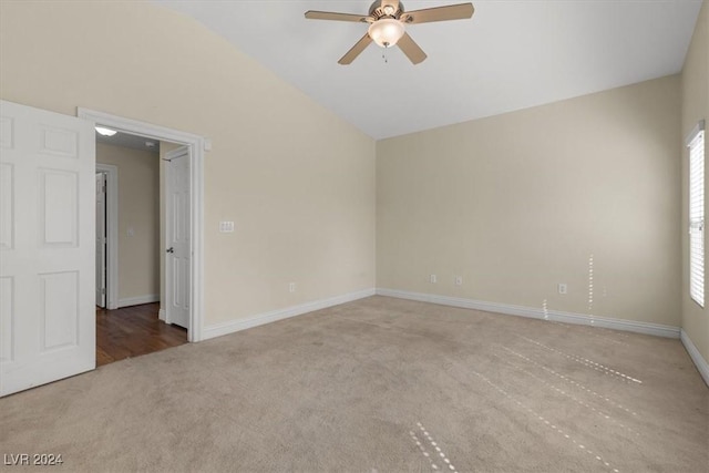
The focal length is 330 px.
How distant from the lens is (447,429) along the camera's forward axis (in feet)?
6.44

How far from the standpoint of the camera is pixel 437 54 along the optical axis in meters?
3.60

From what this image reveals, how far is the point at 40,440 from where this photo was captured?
6.10 feet

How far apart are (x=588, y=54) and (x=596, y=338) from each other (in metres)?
2.96

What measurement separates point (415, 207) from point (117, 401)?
454 centimetres

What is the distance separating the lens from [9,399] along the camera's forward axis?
2.30 m

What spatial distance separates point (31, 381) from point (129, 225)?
3.52 meters

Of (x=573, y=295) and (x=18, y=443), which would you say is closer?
(x=18, y=443)

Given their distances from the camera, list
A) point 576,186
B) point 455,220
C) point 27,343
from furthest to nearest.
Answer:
point 455,220 → point 576,186 → point 27,343

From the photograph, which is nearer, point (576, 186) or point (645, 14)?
point (645, 14)

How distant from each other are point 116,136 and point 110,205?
1.15m

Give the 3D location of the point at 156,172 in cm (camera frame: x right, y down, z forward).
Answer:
(-346, -113, 586)

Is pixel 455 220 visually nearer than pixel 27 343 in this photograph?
No

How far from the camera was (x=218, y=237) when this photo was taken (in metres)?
3.75

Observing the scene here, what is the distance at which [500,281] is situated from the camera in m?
4.76

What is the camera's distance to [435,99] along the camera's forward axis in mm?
4523

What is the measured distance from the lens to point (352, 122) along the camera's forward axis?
5516mm

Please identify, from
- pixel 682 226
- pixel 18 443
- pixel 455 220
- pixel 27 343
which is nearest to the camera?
pixel 18 443

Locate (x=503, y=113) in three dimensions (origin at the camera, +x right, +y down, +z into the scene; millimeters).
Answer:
(2083, -1719, 4672)

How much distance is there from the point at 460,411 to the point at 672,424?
123 centimetres

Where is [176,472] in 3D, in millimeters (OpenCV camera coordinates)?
(-860, 1141, 1616)

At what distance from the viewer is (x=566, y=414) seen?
2.12m

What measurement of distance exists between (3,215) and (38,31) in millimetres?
1420
